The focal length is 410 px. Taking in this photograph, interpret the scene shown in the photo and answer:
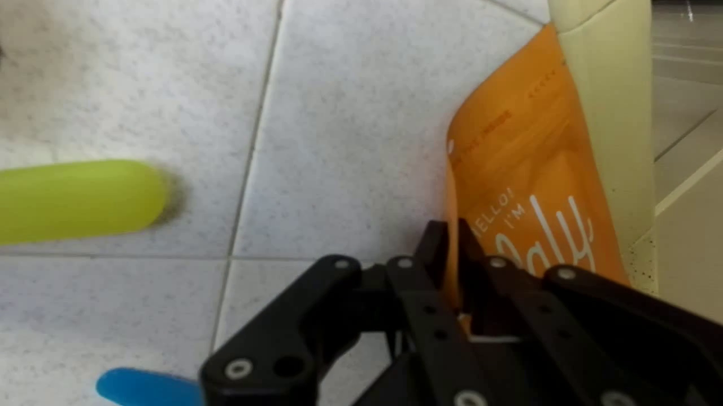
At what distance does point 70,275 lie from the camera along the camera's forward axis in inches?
4.94

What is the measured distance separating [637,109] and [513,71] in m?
0.09

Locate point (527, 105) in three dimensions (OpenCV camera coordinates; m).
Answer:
(0.065, -0.039, 0.165)

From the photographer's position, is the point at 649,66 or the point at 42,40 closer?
the point at 42,40

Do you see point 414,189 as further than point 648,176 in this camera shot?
No

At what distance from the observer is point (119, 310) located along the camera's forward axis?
136 mm

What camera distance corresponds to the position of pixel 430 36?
5.68 inches

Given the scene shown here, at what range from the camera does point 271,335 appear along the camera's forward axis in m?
0.10

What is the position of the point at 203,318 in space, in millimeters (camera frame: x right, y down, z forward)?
(-58, 41, 150)

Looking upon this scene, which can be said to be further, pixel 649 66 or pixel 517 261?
pixel 649 66

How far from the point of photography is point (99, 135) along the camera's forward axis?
0.11 metres

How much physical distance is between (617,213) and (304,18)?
0.20 m

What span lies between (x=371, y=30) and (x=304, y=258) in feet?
0.28

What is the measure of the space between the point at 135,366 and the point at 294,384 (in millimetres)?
92

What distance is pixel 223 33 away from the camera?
0.12m

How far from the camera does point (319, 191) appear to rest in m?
0.15

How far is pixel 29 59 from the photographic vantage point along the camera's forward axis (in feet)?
0.33
